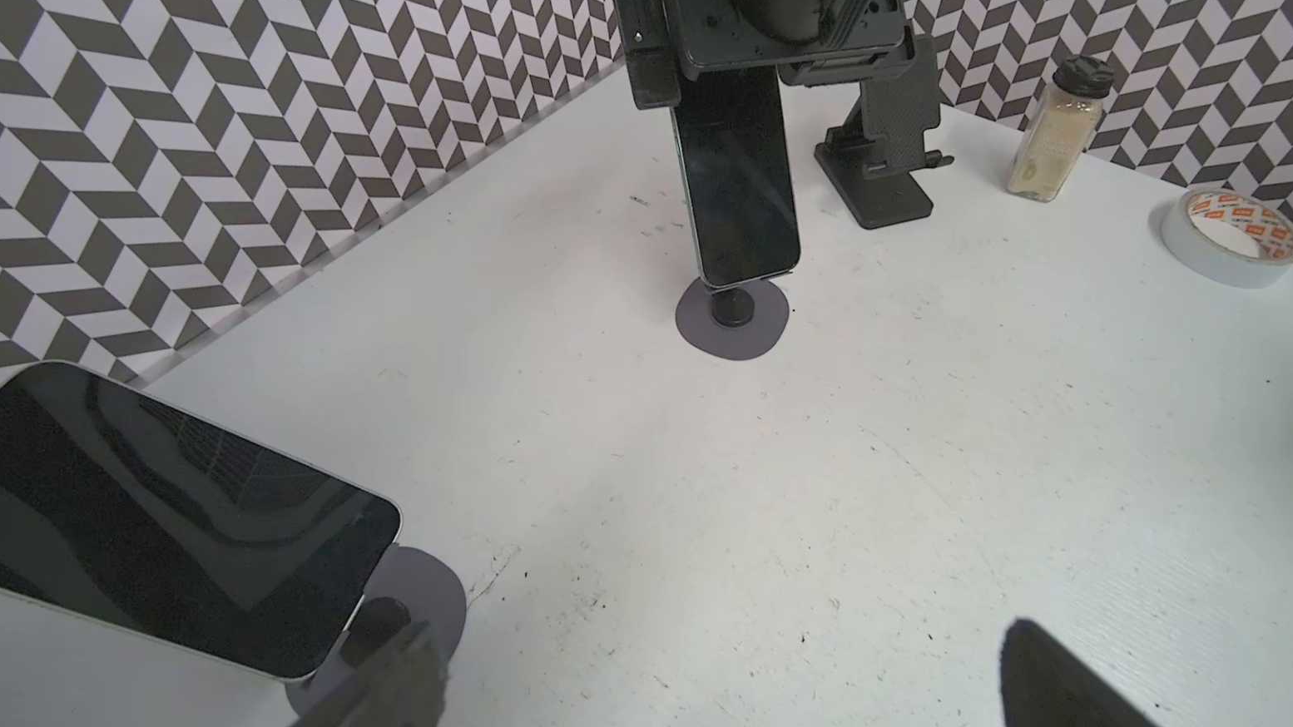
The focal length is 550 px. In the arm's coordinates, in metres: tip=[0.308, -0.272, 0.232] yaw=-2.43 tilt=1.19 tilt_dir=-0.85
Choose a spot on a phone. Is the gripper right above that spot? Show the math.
Phone: pixel (87, 498)
Going straight down, the gripper lands: below the image
Gap right in the image ≈ -0.233 m
Gap up in the image ≈ 0.073 m
Image right, in the arm's axes = (cos(yaw), sin(yaw)) = (cos(-2.43), sin(-2.43)) = (-0.757, -0.653)
Image up, in the arm's axes = (-sin(yaw), cos(yaw)) = (0.653, -0.757)
Move = gap right × image right + gap up × image up = -0.233 × (-0.757, -0.653) + 0.073 × (0.653, -0.757) = (0.224, 0.097) m
New position = tip + move = (0.308, -0.272) + (0.224, 0.097) = (0.532, -0.175) m
Length of the move = √(0.224² + 0.097²) = 0.244 m
Lined up (within 0.02 m)? 0.244 ≥ 0.02, so no
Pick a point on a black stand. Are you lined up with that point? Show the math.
Black stand: pixel (875, 131)
Going straight down, the gripper lands: below the image
Gap right in the image ≈ 0.134 m
Gap up in the image ≈ 0.380 m
Image right, in the arm's axes = (cos(yaw), sin(yaw)) = (cos(-2.43), sin(-2.43)) = (-0.757, -0.653)
Image up, in the arm's axes = (-sin(yaw), cos(yaw)) = (0.653, -0.757)
Move = gap right × image right + gap up × image up = 0.134 × (-0.757, -0.653) + 0.380 × (0.653, -0.757) = (0.147, -0.375) m
New position = tip + move = (0.308, -0.272) + (0.147, -0.375) = (0.455, -0.647) m
Length of the move = √(0.147² + (-0.375)²) = 0.403 m
Lined up (within 0.02 m)? 0.403 ≥ 0.02, so no
